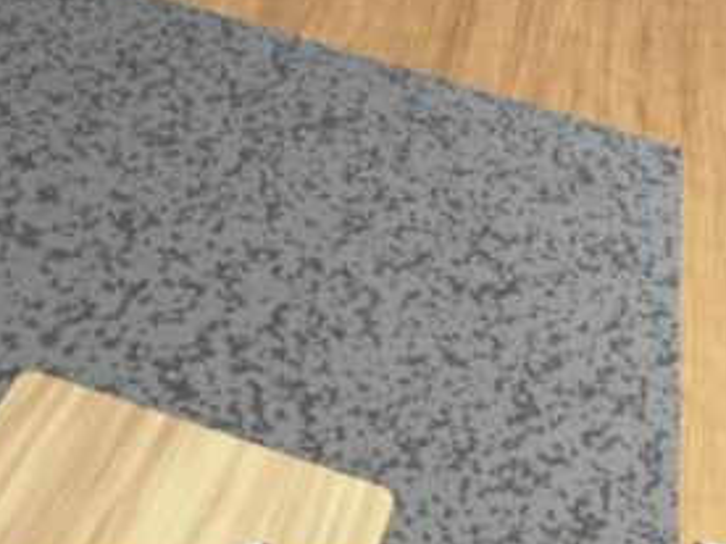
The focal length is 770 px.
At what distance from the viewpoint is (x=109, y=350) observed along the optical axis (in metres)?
0.476

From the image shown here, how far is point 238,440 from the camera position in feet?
1.475

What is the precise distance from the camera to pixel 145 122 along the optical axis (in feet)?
1.912

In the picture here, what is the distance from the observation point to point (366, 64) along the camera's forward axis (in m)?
0.646

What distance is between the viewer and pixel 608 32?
185.7cm

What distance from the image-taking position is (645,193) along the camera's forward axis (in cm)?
59.9

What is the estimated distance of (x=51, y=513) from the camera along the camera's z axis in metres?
0.418

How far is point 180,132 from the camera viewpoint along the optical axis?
0.581 meters

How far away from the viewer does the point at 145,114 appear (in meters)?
0.587
